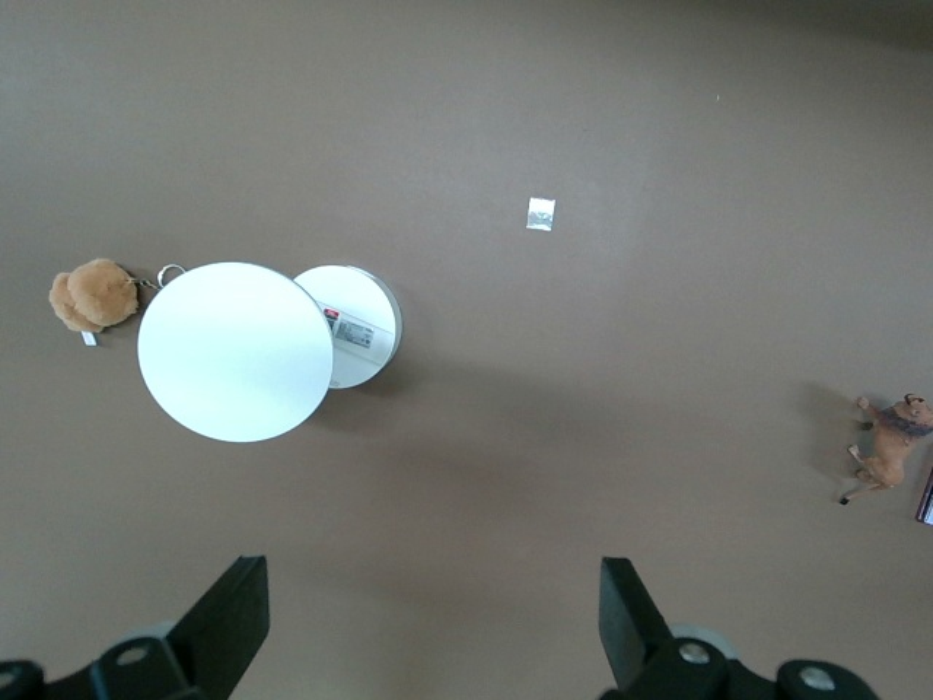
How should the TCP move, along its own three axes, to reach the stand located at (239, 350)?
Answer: 135 mm left, 49 mm up, 193 mm forward
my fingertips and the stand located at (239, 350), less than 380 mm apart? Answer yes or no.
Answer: yes
